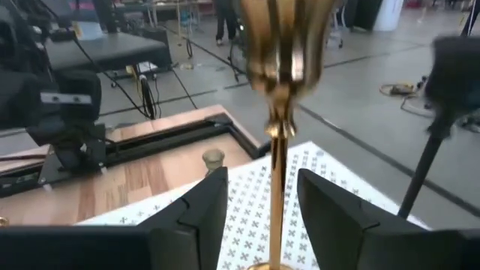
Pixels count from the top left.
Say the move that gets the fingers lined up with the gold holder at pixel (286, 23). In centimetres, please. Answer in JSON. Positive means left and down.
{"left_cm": -0.1, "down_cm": -6.1}
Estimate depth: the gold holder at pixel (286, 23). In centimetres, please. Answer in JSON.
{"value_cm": 6.4}
